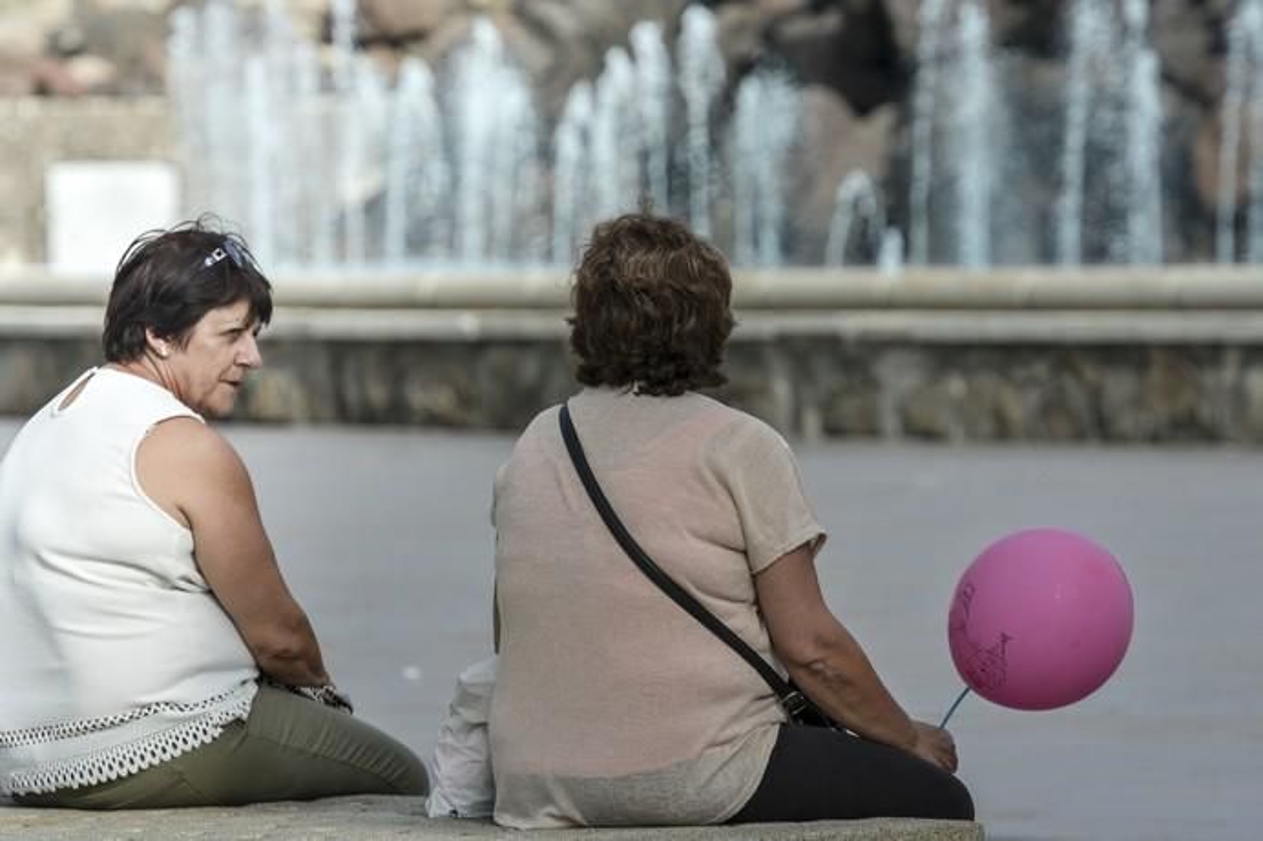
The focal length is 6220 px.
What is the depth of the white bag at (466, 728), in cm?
821.9
